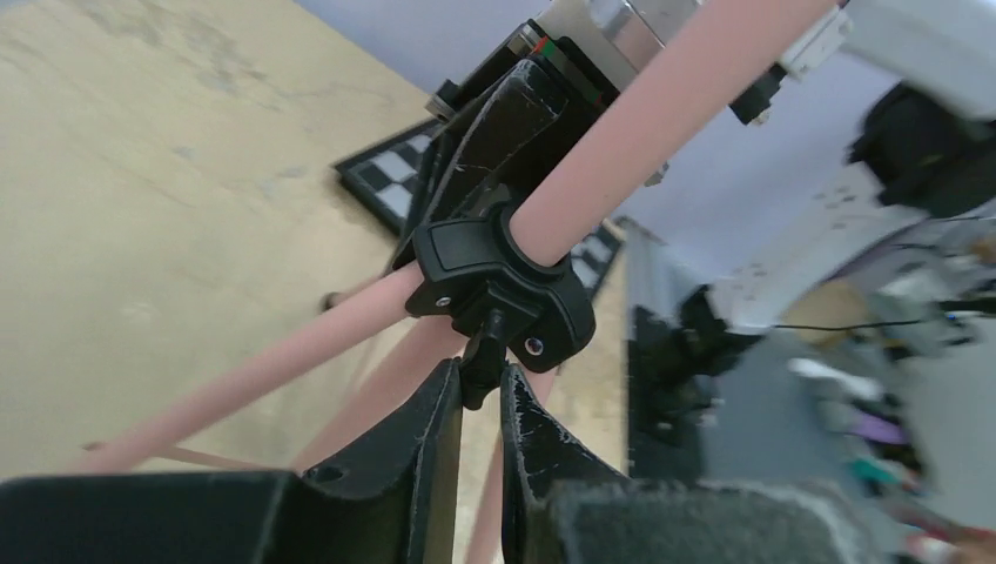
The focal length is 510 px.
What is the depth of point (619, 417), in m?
0.582
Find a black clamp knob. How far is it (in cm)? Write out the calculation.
Location: (517, 302)
Edges: (453, 219), (535, 371)
Size in pixels = sqrt((535 - 453)^2 + (371 - 219)^2) = 173 px
Actual size: about 5.7 cm
Distance from the camera = focal length * actual size / size in pixels = 510 * 5.7 / 173 = 16.8 cm
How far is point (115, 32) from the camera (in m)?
0.473
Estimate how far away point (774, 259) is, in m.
0.483
